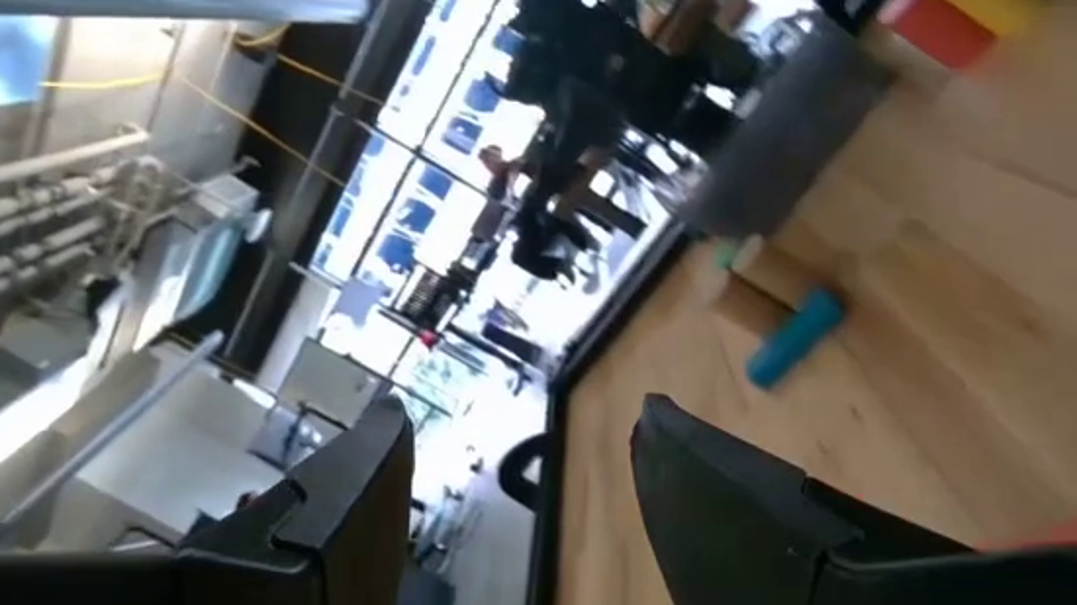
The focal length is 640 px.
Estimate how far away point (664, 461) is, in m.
0.089
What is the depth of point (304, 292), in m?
4.524
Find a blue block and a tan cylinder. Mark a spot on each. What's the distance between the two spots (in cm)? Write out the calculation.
Blue block: pixel (784, 349), depth ≈ 39.5 cm
Tan cylinder: pixel (766, 267), depth ≈ 42.1 cm
Gap in the image plane ≈ 5.4 cm
Depth gap = 42.1 - 39.5 = 2.6 cm
Distance = √(gap in the image plane² + depth gap²) = √(5.4² + 2.6²) = 6.0 cm
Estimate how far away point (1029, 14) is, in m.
0.362
